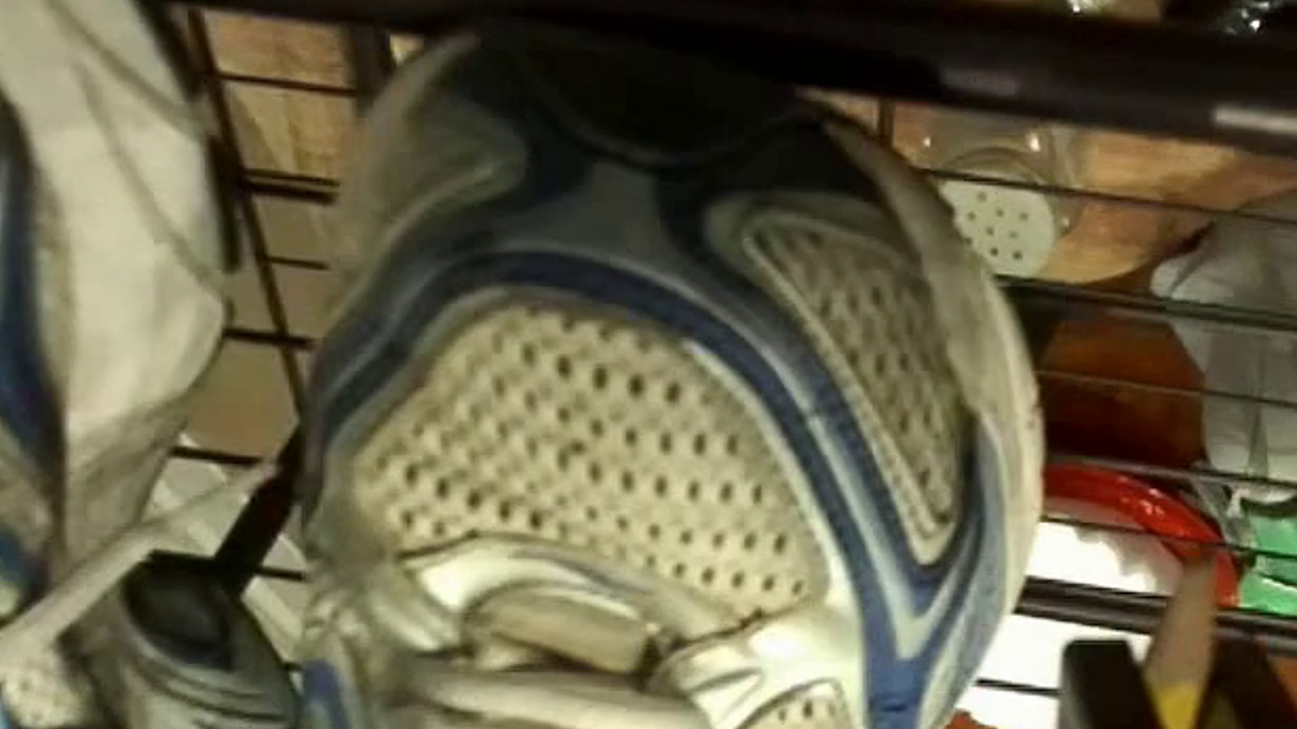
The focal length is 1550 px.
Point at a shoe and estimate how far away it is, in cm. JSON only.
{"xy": [669, 491], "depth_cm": 18.4}
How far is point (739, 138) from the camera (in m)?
0.18
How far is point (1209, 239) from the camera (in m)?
0.55
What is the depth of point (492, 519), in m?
0.19
